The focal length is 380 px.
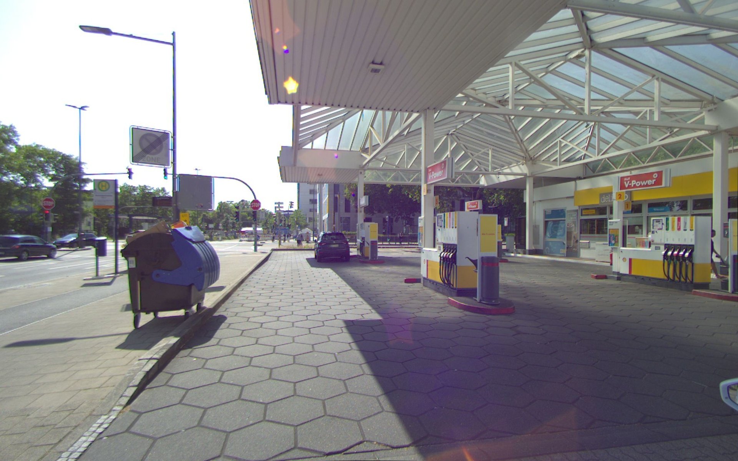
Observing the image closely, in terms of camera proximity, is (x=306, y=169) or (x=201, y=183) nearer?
(x=201, y=183)

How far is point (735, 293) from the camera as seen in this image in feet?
29.1

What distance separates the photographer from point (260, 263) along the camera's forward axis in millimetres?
15313

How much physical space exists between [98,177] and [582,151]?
83.1ft

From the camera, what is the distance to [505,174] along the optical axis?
26126 mm

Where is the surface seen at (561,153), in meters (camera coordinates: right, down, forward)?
(12.11, -4.88, 24.17)

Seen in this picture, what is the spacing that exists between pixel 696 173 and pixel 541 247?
1012cm

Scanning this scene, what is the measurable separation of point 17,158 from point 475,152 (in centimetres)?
6722

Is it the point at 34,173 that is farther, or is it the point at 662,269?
the point at 34,173

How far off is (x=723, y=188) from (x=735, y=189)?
0.37 m

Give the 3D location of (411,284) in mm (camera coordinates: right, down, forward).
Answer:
(1069, 1333, 10234)

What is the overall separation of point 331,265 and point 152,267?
8.99 m

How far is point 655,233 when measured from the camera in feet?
36.0

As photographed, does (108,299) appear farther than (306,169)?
No

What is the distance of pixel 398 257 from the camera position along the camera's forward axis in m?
18.7

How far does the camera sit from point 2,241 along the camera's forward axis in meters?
21.5

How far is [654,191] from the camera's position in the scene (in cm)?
1637

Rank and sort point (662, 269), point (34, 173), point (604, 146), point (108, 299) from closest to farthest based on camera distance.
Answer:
point (108, 299), point (662, 269), point (604, 146), point (34, 173)

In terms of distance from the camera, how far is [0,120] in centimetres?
5945

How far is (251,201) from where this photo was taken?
31.9m

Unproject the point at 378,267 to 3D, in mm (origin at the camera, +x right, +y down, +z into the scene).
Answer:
(251, 1225, 13983)

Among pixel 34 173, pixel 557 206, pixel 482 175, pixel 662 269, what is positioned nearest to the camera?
pixel 662 269

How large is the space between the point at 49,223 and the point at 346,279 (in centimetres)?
7414
